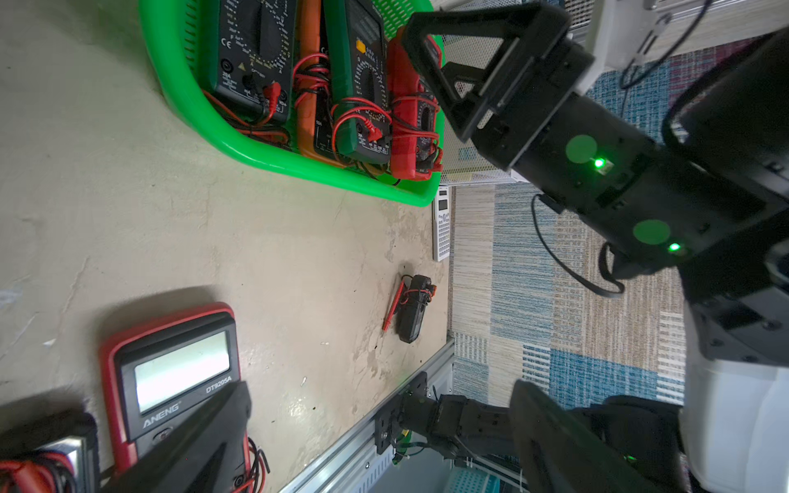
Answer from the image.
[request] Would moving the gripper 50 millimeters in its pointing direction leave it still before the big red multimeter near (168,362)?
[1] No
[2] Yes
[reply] [2]
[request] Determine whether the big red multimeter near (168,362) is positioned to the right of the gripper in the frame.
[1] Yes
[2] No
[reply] [2]
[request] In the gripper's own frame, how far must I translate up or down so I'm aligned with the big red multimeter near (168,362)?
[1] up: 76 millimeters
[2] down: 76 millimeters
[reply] [2]
